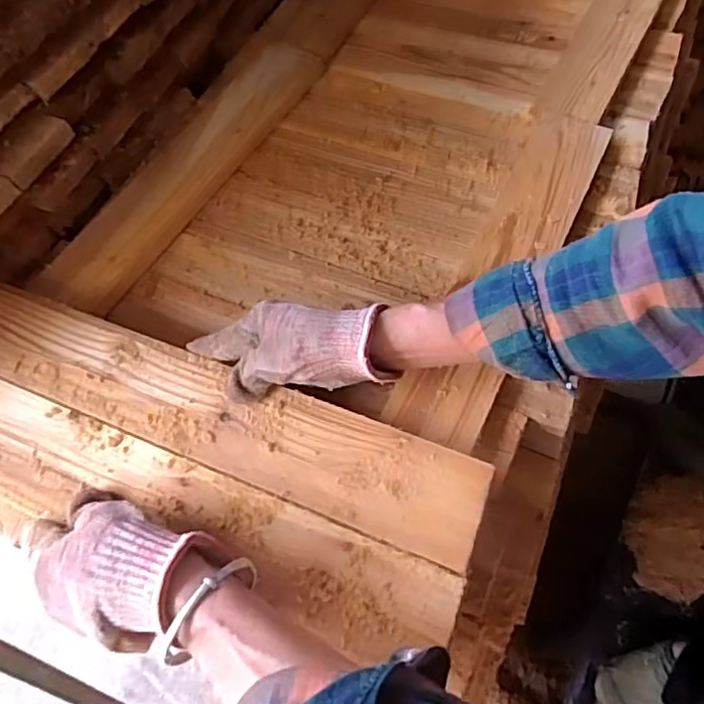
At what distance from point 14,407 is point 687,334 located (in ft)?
1.58

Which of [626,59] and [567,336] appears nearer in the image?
[567,336]

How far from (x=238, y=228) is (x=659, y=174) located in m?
0.66

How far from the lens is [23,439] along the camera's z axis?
47.6cm

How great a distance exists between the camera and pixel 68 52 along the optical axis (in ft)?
1.78

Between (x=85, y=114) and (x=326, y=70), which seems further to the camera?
(x=326, y=70)

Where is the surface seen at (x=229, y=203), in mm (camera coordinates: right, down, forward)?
(-122, -156, 608)

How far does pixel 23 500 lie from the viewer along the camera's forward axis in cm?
45.4

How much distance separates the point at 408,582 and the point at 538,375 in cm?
15.3

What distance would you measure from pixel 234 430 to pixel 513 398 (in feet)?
0.70

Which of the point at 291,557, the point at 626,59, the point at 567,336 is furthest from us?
the point at 626,59

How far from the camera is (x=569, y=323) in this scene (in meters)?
0.35

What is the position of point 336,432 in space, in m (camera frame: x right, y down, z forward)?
(-0.009, 0.055, 0.436)

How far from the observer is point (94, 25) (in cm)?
55.3

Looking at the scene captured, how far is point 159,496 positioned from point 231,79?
1.587 feet

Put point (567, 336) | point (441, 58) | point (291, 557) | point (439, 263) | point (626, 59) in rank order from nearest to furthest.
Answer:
point (567, 336), point (291, 557), point (439, 263), point (626, 59), point (441, 58)

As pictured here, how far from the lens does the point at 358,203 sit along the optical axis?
0.58 meters

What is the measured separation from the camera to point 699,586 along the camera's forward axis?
1.08 m

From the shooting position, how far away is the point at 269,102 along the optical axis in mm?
655

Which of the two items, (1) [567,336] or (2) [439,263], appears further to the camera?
(2) [439,263]

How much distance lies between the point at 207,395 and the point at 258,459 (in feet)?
0.22

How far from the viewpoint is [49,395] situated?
49.0 cm

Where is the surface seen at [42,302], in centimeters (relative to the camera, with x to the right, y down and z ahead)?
(-25.9, -4.6, 53.0)
